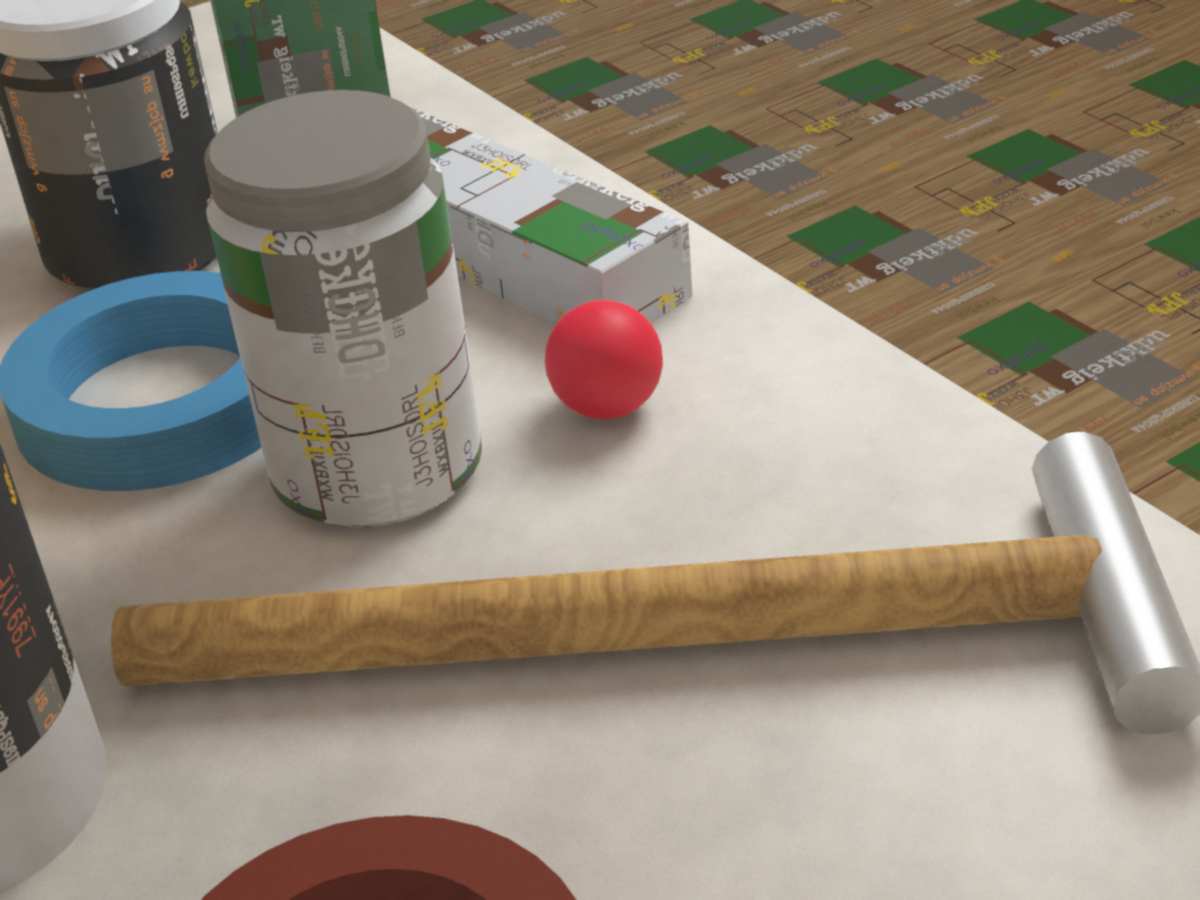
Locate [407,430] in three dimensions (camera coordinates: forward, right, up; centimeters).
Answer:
(60.4, -6.3, 0.6)

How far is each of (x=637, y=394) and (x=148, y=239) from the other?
23.1 centimetres

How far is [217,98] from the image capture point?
913 mm

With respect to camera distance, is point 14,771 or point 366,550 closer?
point 14,771

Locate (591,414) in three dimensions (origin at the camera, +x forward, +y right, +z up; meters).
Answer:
(0.655, -0.003, 0.013)

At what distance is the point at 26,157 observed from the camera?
0.73 m

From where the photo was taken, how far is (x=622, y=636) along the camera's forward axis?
0.56m

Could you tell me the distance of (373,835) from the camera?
48.6 centimetres

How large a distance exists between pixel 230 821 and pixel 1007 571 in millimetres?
240

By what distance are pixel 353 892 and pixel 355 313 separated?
18.3cm

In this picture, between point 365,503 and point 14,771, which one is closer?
point 14,771

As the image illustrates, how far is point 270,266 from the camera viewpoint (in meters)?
0.56

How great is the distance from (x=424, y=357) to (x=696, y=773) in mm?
164

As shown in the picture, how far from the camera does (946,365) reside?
182.8 cm

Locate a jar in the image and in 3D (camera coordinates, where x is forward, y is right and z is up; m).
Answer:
(345, 305), at (0.570, -0.079, 0.045)

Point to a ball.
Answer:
(603, 359)

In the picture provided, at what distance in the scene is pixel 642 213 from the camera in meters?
0.72

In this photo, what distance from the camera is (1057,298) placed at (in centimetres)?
190.9

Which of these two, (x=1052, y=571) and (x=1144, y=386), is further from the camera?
(x=1144, y=386)
